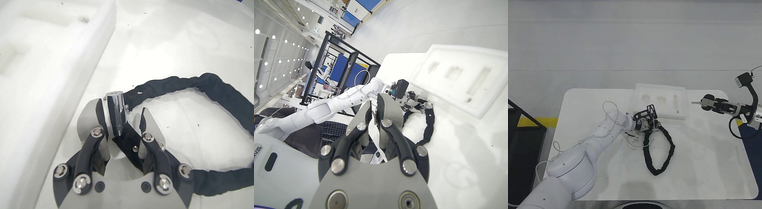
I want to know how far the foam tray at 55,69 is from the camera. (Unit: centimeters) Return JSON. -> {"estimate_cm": 11.1}
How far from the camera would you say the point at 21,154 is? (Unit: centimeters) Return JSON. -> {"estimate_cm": 7.8}
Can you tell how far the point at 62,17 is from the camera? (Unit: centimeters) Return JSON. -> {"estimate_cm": 14.7}
